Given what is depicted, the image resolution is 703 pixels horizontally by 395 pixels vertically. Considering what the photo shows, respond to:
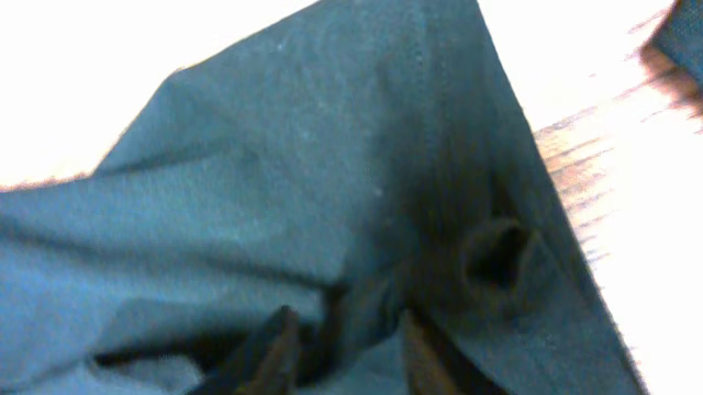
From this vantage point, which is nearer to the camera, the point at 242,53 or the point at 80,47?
the point at 242,53

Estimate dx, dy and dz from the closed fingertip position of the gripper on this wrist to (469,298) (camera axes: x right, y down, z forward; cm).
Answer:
(3.9, -0.2, 2.0)

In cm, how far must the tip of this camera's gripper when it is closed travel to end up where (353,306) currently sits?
3.2

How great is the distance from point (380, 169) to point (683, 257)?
9.7 cm

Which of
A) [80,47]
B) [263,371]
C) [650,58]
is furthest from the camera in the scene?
[80,47]

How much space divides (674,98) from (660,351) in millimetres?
80

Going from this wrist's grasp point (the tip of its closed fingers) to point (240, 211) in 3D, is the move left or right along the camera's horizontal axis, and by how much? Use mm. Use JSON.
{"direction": "left", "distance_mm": 40}

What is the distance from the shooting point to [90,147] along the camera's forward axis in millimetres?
167

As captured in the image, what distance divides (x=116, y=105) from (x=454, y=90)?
5.70 inches

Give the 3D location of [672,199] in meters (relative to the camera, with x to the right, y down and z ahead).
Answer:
(0.098, 0.001, 0.107)

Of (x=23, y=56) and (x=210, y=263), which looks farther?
(x=23, y=56)

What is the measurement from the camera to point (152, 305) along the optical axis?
0.149m

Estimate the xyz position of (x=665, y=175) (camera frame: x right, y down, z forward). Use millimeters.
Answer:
(96, -6, 107)

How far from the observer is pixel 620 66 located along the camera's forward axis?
0.105m

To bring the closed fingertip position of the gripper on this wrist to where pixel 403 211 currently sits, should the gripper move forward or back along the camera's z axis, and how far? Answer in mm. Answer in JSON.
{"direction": "forward", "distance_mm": 24}

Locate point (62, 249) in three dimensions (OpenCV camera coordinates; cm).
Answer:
(-12.7, 2.4, 15.7)

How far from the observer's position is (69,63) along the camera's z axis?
161mm

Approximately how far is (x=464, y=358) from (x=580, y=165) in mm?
82

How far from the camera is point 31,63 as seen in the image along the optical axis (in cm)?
16.8

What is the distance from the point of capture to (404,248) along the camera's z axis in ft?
0.400

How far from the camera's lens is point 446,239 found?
11.7 cm

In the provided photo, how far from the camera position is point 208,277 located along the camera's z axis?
0.458 ft

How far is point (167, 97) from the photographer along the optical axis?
0.432ft

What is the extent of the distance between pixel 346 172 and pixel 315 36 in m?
0.046

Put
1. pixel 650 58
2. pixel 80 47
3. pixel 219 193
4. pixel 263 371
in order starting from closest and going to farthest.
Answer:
1. pixel 263 371
2. pixel 650 58
3. pixel 219 193
4. pixel 80 47

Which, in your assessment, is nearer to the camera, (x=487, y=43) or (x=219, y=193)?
(x=487, y=43)

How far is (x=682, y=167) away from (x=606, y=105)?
1.11 inches
